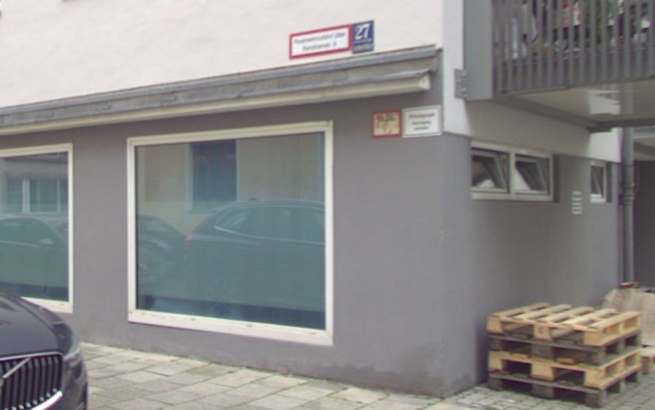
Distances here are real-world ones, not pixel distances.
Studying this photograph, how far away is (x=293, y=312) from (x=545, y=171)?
10.3ft

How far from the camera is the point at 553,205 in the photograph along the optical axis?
8.16 metres

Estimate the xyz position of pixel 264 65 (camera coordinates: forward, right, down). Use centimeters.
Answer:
(685, -54, -117)

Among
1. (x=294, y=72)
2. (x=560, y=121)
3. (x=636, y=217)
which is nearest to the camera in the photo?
(x=294, y=72)

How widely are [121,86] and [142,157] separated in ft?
2.38

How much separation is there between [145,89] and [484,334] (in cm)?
372

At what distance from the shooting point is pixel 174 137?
7.35 meters

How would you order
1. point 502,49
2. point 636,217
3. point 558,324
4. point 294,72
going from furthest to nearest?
point 636,217 > point 558,324 > point 294,72 > point 502,49

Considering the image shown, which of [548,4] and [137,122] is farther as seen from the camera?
[137,122]

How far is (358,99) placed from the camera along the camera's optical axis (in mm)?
6407

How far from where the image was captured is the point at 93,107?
26.0ft

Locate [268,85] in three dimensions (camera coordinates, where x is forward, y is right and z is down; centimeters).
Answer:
(679, -51, -98)

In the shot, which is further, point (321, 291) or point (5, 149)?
point (5, 149)

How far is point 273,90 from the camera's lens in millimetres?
6799

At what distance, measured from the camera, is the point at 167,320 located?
24.3 feet

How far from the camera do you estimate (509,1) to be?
6340mm

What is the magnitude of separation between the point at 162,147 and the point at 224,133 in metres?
0.92

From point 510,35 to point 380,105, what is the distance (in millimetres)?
1080

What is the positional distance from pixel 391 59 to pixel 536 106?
2006 millimetres

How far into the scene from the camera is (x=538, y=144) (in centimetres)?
778

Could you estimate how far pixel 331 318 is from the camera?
266 inches

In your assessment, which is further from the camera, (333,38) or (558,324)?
(558,324)

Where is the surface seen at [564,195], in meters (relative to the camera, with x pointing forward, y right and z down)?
(8.46, 2.29, -0.09)
